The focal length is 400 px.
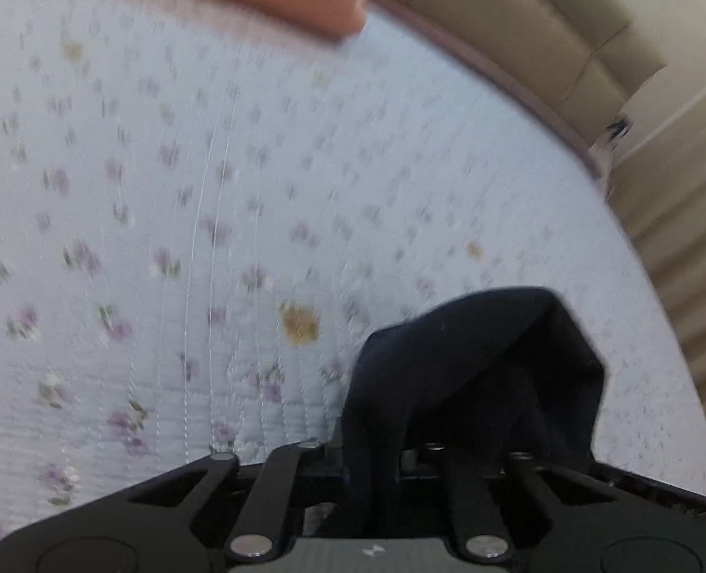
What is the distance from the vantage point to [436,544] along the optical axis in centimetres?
5.5

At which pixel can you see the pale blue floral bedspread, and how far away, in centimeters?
[154, 218], 16.9 centimeters

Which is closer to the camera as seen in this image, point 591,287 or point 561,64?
point 591,287

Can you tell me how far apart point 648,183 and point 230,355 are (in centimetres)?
206.9

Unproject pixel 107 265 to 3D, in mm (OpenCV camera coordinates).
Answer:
(-100, -11, 143)

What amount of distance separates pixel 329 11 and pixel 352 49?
7.2 cm

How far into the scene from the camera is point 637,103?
1.403 metres

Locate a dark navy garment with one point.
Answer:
(484, 358)

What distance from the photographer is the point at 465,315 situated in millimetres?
142

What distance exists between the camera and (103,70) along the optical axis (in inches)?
8.17

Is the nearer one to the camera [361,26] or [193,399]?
[193,399]

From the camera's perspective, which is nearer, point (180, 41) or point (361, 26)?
point (180, 41)

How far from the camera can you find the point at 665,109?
4.558 feet

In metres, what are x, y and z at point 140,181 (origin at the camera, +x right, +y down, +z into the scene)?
(-0.105, -0.055, 0.176)

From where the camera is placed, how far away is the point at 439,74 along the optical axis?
2.289 ft

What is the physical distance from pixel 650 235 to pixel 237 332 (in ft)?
6.297

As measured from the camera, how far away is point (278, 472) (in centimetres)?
8.4

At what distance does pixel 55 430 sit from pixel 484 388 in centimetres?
15.3

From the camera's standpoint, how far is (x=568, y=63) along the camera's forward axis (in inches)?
41.99
